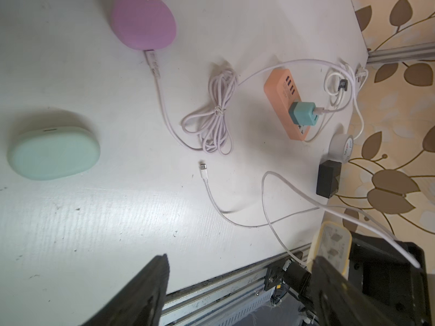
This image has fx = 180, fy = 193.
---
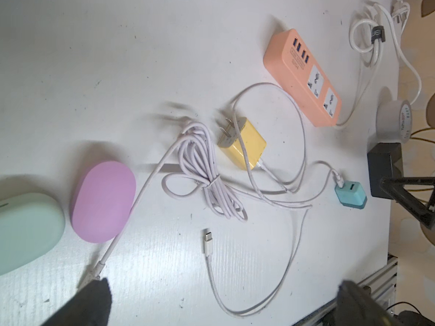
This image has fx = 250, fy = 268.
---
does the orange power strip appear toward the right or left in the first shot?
right

